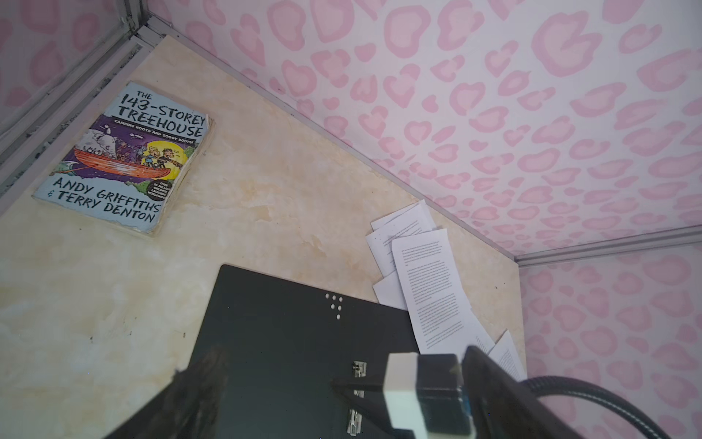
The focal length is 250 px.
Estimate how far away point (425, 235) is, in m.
0.64
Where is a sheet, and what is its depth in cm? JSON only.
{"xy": [447, 326], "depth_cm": 59.1}
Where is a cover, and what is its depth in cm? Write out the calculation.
Pixel: (118, 176)
Edge pixels: (92, 216), (161, 95)
Apparent size = √((161 - 92)² + (216 - 95)²) = 139 px
True size ≈ 19.4 cm
Distance = focal length · true size / apparent size = 250 · 19.4 / 139 = 34.9 cm
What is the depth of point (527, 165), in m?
0.55
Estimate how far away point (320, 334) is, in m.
0.43
